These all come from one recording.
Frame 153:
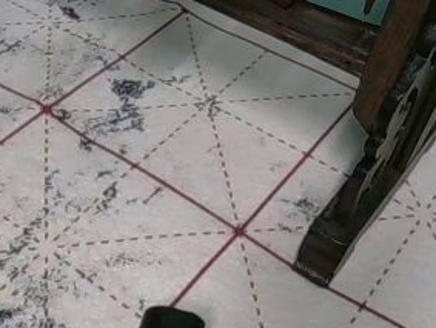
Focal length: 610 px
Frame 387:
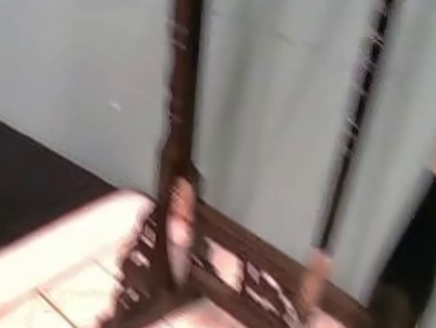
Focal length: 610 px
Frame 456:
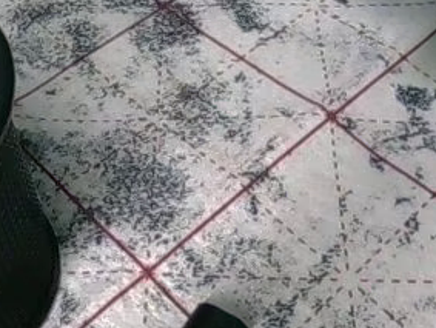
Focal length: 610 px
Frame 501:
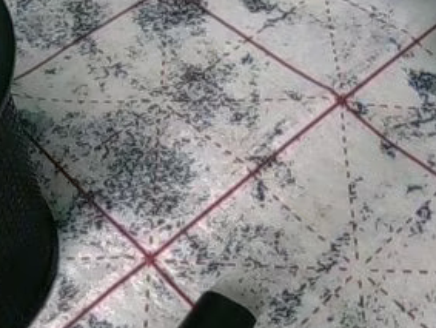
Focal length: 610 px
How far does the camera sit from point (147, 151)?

Roughly 22.8 cm.

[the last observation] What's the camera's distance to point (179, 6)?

Roughly 27.4 cm.

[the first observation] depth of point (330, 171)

Roughly 24.9 cm.

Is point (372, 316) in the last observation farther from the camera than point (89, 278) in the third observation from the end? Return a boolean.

False

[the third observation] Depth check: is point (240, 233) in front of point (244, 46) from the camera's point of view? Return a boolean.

True

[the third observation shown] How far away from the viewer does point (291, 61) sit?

Roughly 27.4 cm.

